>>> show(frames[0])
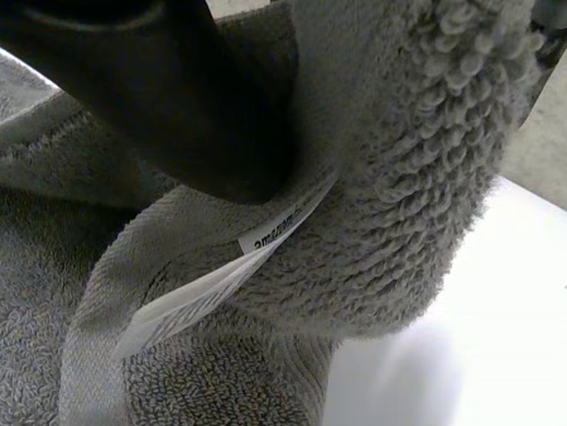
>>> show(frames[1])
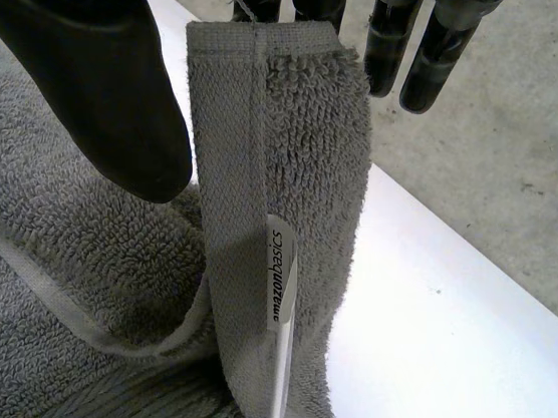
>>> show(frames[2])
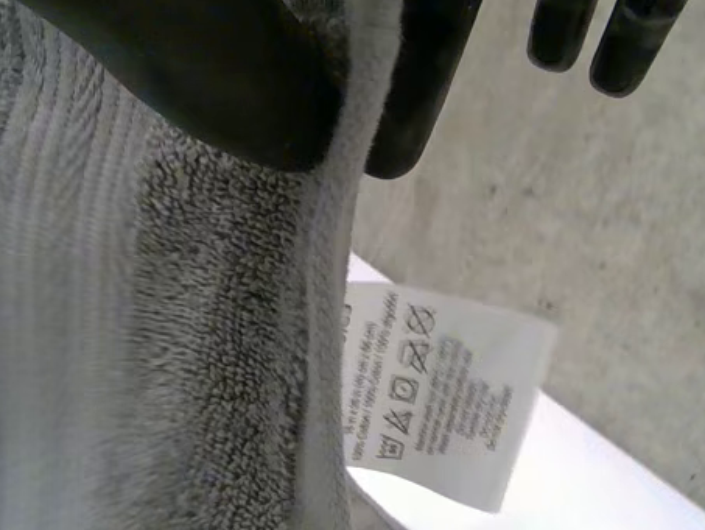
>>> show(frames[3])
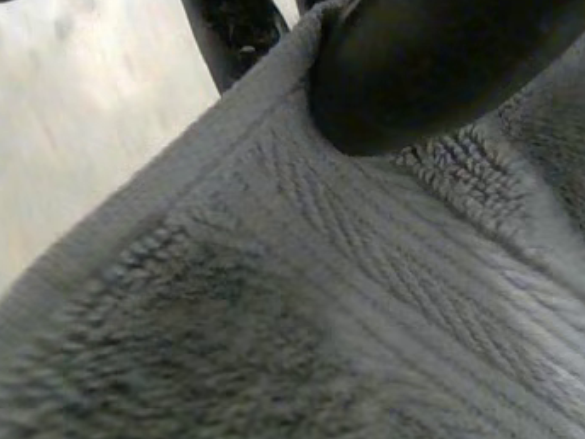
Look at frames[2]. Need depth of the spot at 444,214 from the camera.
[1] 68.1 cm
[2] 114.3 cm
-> 1
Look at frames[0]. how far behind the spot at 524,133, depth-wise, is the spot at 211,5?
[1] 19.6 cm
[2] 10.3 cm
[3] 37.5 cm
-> 1
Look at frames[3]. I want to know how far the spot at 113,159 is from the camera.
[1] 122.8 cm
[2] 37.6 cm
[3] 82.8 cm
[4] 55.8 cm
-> 4
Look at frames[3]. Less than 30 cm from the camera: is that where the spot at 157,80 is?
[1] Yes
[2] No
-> 2
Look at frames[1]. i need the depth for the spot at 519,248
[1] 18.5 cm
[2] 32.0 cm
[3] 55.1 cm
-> 3
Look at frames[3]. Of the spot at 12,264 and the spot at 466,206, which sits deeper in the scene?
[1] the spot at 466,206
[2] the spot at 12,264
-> 2
